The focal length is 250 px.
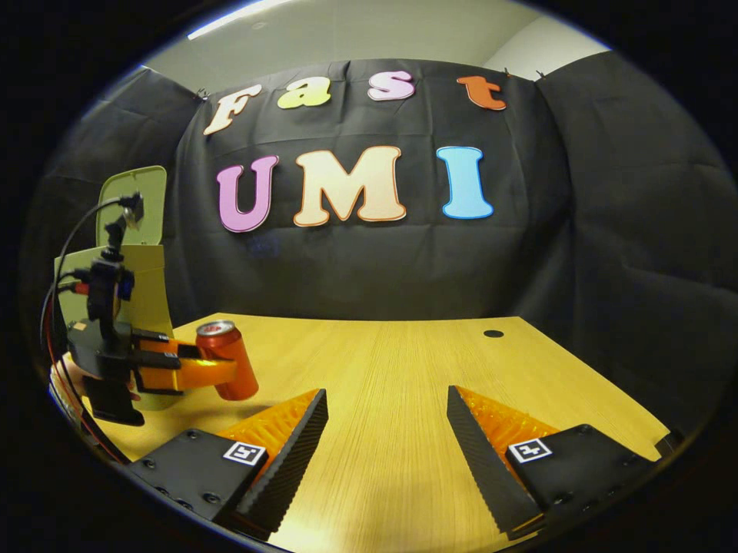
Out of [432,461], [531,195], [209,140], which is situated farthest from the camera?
[209,140]

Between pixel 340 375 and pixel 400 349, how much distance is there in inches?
6.57

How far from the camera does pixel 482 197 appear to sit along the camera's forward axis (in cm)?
69.3

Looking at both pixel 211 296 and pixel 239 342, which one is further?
pixel 211 296

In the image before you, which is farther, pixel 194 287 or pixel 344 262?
pixel 194 287

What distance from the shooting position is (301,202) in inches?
30.60

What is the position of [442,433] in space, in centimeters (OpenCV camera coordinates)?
(8.6, 22.0, 23.3)

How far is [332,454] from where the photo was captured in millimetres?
206

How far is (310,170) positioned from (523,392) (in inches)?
35.58

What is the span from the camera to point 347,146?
29.24 inches

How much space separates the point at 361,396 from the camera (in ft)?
1.11

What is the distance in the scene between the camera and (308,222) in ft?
2.56

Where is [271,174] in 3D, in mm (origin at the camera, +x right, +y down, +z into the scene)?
(-364, -424, 781)

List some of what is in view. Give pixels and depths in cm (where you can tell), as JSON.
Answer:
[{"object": "wooden table", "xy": [388, 361], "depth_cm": 46.1}, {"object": "pale green bin", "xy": [146, 296]}, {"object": "can", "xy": [240, 382], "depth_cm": 24.2}]

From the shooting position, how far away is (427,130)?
2.300 feet

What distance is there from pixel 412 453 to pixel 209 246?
3.363 feet

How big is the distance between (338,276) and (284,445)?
715mm

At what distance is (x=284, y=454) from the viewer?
0.235ft
